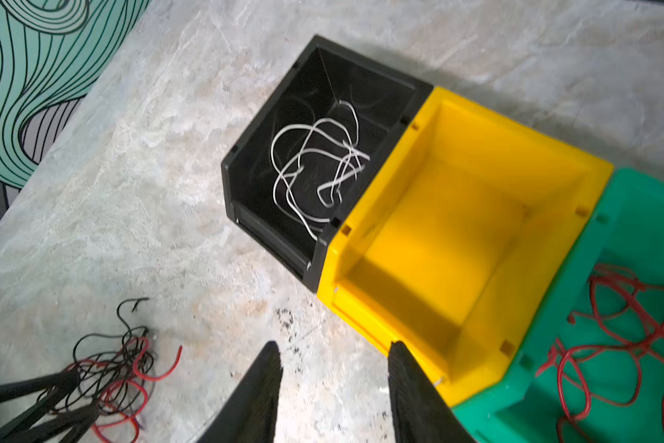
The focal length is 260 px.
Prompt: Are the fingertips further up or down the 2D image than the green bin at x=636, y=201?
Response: down

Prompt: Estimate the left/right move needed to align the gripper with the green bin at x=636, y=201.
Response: right 18.2 centimetres

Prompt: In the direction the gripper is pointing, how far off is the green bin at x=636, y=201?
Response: 7.6 centimetres

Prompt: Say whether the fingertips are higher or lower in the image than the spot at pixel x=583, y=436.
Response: higher

